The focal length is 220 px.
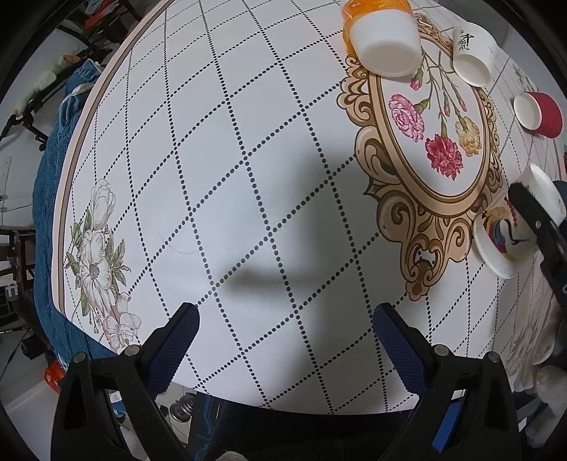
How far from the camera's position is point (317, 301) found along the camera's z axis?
166mm

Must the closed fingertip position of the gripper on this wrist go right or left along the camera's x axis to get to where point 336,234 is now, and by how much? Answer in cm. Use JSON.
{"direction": "right", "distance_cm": 4.0}

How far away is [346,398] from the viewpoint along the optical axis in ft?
0.558

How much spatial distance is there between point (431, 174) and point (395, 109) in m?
0.069

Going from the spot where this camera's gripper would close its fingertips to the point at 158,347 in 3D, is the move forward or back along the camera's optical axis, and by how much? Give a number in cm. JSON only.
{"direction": "back", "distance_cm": 6.3}

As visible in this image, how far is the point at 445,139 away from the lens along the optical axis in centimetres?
15.4

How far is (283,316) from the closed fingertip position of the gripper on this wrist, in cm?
4.5

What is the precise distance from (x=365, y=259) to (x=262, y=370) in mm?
132

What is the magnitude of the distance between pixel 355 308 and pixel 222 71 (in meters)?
0.250

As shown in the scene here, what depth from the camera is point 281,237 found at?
0.165m

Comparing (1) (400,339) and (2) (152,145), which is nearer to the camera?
(1) (400,339)

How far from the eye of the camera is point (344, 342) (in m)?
0.167

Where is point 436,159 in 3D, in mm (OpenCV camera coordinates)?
(141, -75, 157)

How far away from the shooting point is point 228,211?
16.5 centimetres

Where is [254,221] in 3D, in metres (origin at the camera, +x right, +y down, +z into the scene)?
(-0.023, -0.015, 0.165)

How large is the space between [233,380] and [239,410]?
4.7cm

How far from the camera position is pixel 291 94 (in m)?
0.158

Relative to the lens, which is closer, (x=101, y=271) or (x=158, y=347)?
(x=158, y=347)

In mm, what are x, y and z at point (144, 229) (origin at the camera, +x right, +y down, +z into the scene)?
(-128, -10, 168)

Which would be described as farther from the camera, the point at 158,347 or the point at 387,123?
the point at 387,123

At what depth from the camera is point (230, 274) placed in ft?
0.549

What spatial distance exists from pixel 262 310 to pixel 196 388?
122mm

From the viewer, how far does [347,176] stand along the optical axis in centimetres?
16.1

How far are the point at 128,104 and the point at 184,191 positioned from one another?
146mm

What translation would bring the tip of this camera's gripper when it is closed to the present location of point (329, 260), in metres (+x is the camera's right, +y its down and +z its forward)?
(0.034, -0.019, 0.034)
